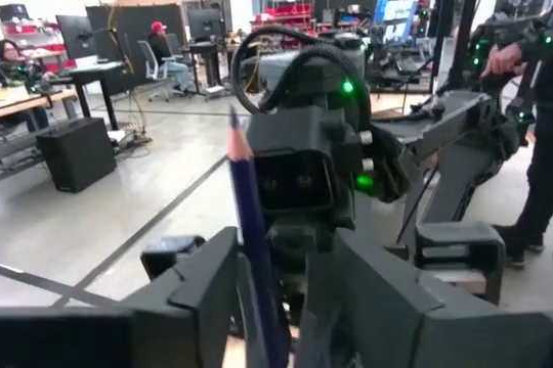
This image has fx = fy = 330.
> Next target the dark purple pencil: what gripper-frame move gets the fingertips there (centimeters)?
left by 1.6 cm, up by 3.1 cm, back by 0.1 cm
